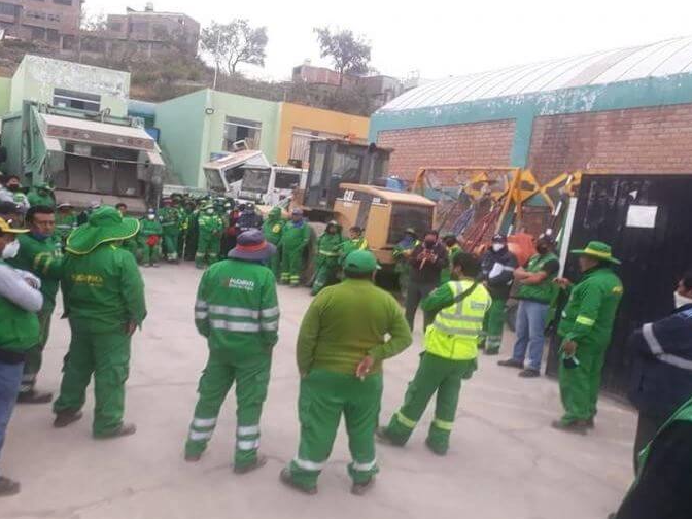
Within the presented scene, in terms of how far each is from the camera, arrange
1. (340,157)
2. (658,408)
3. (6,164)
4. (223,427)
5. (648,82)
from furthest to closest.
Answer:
(6,164) → (340,157) → (648,82) → (223,427) → (658,408)

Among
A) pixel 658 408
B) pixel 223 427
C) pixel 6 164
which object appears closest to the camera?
pixel 658 408

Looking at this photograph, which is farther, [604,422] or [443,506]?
[604,422]

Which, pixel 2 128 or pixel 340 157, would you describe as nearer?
pixel 340 157

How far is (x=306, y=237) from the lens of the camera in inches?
500

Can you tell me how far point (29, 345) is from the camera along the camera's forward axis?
12.7 feet

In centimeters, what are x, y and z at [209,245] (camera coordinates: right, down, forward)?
(-300, -31, 1395)

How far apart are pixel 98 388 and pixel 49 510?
3.65 ft

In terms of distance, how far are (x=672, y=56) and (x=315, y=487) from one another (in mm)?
11273

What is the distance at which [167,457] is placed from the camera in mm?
4502

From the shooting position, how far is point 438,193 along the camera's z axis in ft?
48.3

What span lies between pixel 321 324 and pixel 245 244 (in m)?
0.81

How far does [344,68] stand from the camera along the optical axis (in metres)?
55.7

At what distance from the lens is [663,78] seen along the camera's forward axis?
35.6ft

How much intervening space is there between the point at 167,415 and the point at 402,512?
228cm

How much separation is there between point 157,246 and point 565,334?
389 inches

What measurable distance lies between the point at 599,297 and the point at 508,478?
5.87ft

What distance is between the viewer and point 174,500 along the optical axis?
3.89 meters

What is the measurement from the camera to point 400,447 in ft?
16.9

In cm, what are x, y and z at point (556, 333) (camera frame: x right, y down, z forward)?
(245, 86, 728)

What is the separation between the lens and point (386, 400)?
6.36 meters

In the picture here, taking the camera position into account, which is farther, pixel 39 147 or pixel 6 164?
pixel 6 164

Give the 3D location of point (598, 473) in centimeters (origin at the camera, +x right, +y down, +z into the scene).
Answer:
(204, 172, 503)
